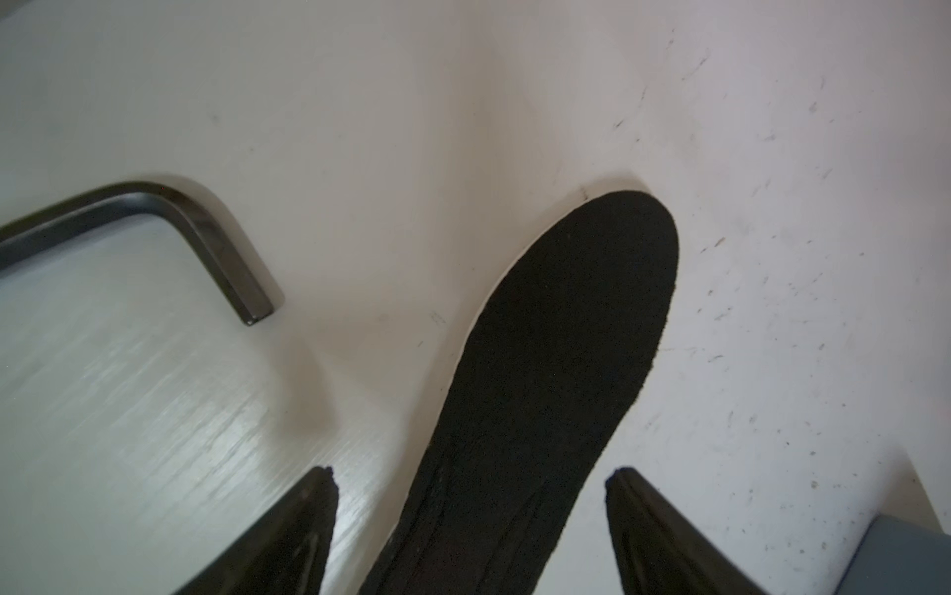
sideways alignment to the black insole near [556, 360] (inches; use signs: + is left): -1.3
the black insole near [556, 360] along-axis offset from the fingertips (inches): 1.8
